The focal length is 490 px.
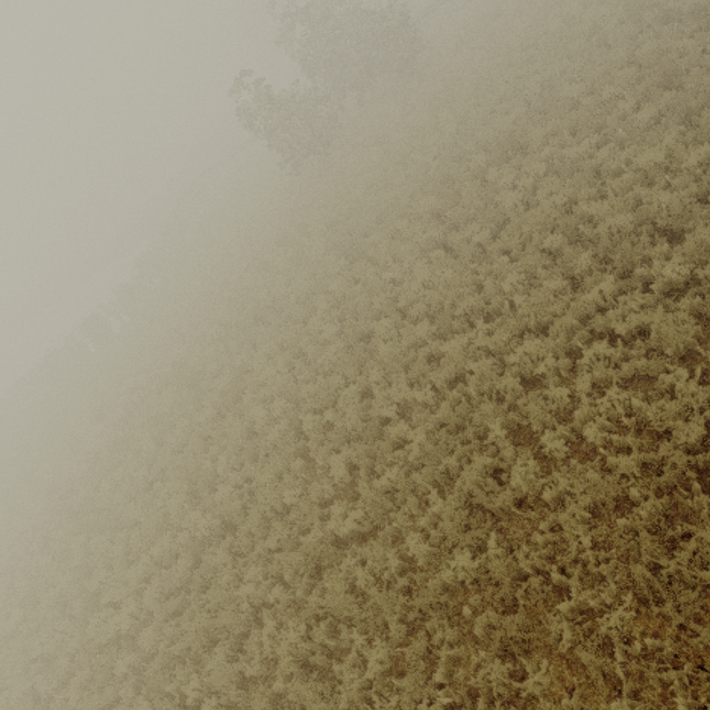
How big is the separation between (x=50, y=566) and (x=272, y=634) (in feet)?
33.8

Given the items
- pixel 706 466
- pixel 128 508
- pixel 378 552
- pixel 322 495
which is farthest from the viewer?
pixel 128 508

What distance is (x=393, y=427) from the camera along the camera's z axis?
10335 mm

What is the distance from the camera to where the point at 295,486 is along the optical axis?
10747mm

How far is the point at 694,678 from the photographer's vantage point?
5.41 m

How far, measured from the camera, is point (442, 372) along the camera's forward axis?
10203 mm

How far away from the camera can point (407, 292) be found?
499 inches

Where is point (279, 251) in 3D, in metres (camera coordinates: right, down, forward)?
(-3.29, -4.51, 20.92)

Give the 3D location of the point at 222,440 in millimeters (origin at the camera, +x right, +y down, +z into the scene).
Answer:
(-3907, 2505, 14220)

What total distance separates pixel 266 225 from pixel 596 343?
19.4m

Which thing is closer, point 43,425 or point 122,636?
point 122,636

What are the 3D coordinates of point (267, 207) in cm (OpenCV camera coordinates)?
(-477, -801, 2608)

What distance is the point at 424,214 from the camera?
1556cm

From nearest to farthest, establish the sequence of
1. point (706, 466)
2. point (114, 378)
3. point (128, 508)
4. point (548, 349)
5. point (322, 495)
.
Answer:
1. point (706, 466)
2. point (548, 349)
3. point (322, 495)
4. point (128, 508)
5. point (114, 378)

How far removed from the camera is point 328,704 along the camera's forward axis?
710cm

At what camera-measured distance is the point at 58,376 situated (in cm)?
3057

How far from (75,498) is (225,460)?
7979 mm

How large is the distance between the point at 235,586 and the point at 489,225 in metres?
10.5

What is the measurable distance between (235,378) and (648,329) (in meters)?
11.6

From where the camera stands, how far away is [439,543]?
26.7 ft

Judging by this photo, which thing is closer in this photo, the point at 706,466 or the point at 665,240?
the point at 706,466

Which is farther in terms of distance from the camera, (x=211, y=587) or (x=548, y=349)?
(x=211, y=587)

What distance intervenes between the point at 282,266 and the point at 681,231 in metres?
13.7
